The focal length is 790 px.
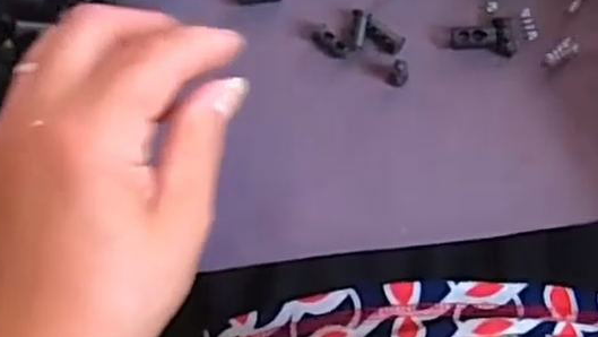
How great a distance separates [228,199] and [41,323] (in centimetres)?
10.4

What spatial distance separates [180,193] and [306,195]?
0.261ft

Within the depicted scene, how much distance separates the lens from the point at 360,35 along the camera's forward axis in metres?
0.338

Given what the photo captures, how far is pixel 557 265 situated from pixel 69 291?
0.247 meters

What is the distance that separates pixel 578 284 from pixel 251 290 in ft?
0.541

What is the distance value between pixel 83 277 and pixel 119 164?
1.46 inches

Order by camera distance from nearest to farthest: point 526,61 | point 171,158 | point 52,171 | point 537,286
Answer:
point 52,171 < point 171,158 < point 526,61 < point 537,286

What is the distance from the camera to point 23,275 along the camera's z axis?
254 mm

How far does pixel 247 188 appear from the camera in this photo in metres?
0.336

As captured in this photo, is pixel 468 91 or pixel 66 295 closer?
pixel 66 295

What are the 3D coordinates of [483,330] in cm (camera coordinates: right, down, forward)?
(8.6, 7.5, 35.5)

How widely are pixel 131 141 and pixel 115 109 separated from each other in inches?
0.43

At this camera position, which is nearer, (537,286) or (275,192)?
(275,192)

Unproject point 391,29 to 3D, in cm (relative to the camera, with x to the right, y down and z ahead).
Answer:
(4.0, -5.8, 33.7)

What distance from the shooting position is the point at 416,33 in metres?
0.337

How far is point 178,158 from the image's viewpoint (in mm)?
276

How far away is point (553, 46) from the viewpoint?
0.332m

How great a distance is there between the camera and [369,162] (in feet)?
1.114

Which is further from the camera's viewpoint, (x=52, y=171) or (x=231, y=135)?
(x=231, y=135)

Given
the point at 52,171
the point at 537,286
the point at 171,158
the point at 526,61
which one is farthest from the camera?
the point at 537,286

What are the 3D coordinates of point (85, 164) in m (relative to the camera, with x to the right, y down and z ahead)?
(-0.063, -0.001, 0.245)

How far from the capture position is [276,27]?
13.47 inches

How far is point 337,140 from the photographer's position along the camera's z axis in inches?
13.34
